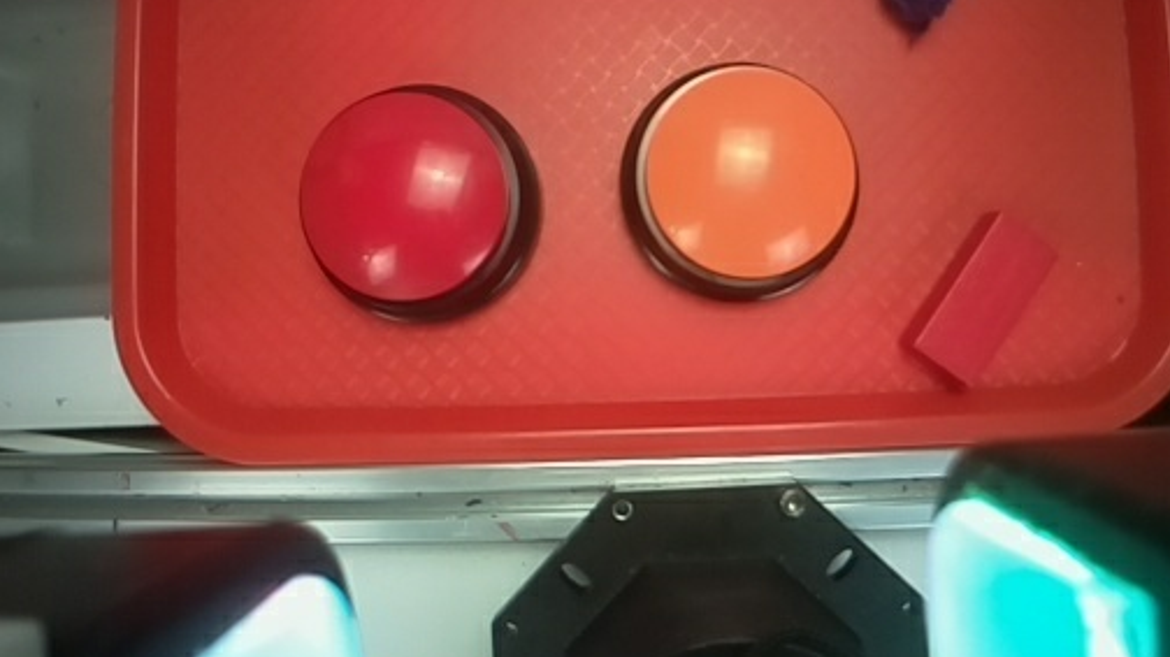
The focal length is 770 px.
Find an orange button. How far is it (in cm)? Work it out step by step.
Location: (741, 175)
Edge pixels: (746, 66), (746, 295)
Size in the image = 295 - 66 = 229 px
True size ≈ 7.9 cm
Depth = focal length × true size / size in the image = 770 × 7.9 / 229 = 26.6 cm
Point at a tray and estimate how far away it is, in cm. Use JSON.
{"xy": [574, 354], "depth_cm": 29.2}
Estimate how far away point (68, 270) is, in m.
0.291
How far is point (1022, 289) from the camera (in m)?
0.284
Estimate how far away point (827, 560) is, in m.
0.269
